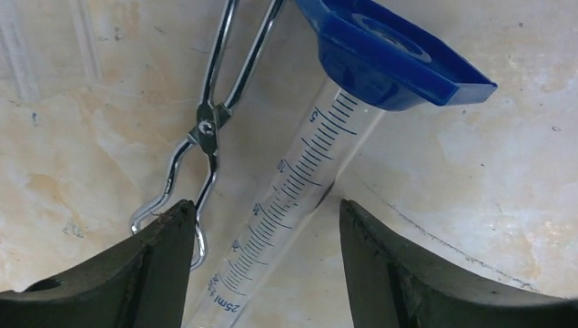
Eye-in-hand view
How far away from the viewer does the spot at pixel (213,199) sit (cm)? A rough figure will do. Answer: 16 cm
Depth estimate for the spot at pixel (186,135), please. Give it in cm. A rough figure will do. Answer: 16 cm
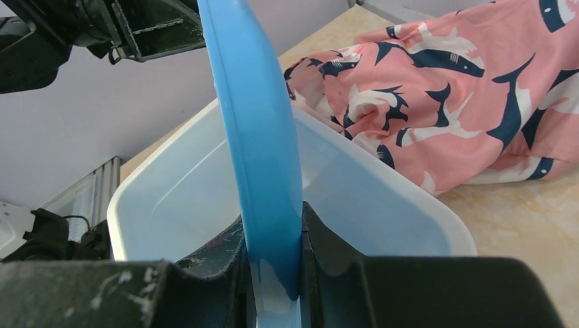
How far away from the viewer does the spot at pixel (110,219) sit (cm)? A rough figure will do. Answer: 32 cm
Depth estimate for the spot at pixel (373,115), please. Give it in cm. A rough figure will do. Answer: 41 cm
